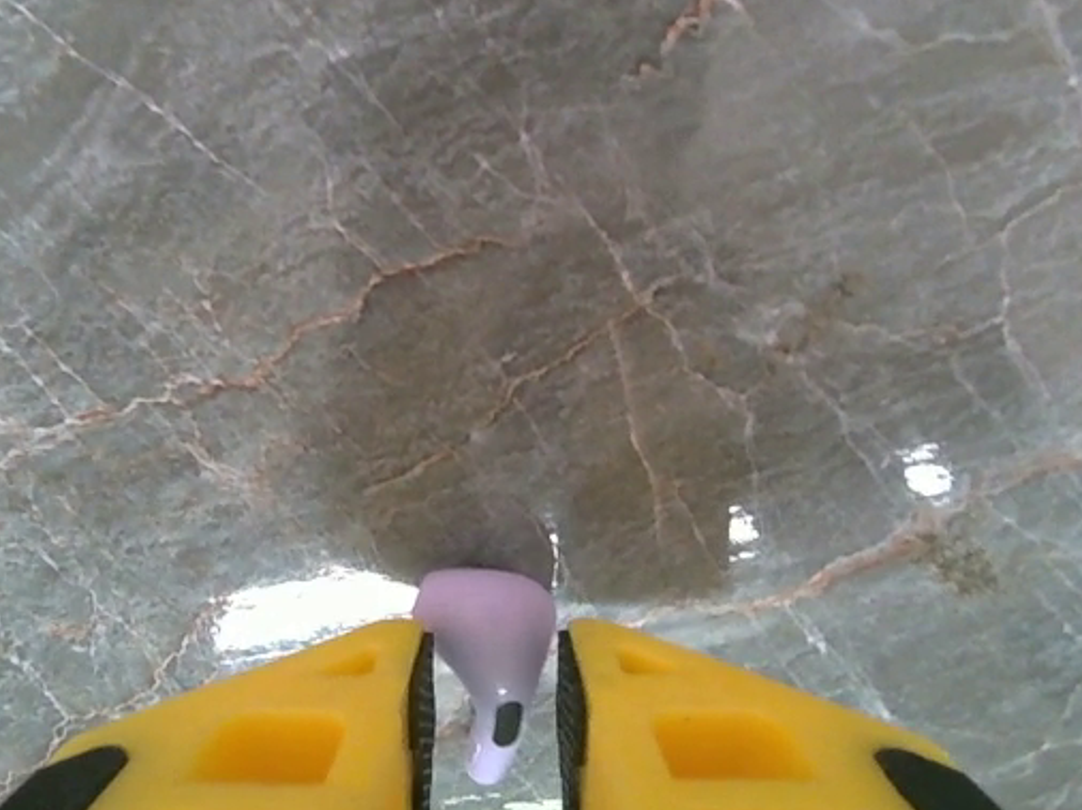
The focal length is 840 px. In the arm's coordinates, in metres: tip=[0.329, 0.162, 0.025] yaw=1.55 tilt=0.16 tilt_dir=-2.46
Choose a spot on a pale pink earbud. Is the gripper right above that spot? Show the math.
Pale pink earbud: pixel (490, 618)
Spot straight below the gripper: (499, 654)
Gap right in the image ≈ -0.001 m
Gap up in the image ≈ 0.004 m
Image right, in the arm's axes = (cos(yaw), sin(yaw)) = (cos(1.55), sin(1.55)) = (0.021, 1.000)
Image up, in the arm's axes = (-sin(yaw), cos(yaw)) = (-1.000, 0.021)
Move = gap right × image right + gap up × image up = -0.001 × (0.021, 1.000) + 0.004 × (-1.000, 0.021) = (-0.004, -0.001) m
Goal = tip + move = (0.329, 0.162) + (-0.004, -0.001) = (0.325, 0.161) m
Length of the move = √((-0.004)² + (-0.001)²) = 0.004 m
Lined up (within 0.02 m)? 0.004 < 0.02, so yes
